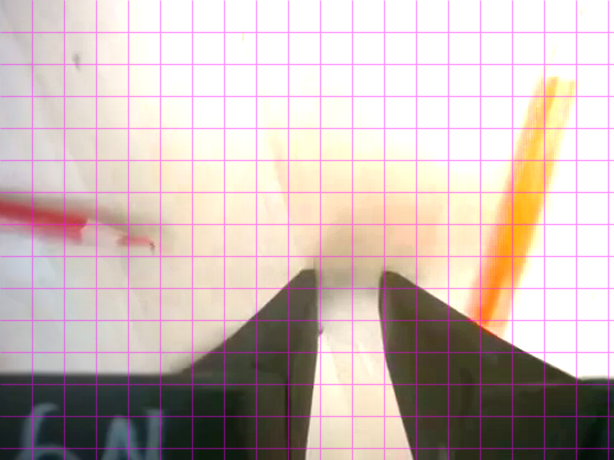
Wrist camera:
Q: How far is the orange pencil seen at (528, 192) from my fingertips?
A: 2.0 inches
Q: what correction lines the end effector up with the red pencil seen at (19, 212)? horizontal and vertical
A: left by 3.3 inches / up by 0.9 inches
